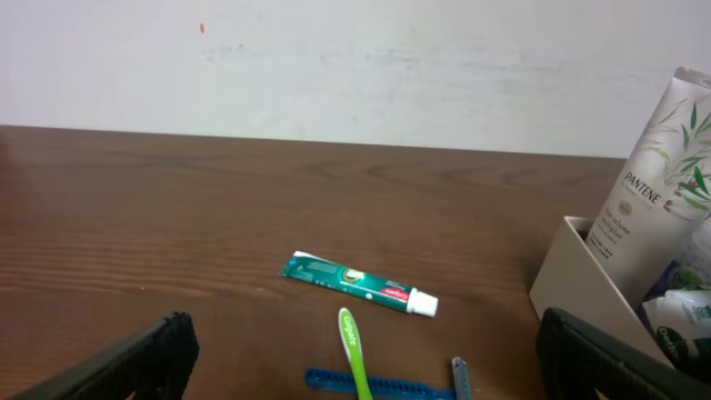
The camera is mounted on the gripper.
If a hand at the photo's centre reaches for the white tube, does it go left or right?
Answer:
right
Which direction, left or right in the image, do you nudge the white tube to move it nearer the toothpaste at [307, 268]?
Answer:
left
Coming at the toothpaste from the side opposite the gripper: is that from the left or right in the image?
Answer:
left
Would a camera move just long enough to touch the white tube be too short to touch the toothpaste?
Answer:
yes
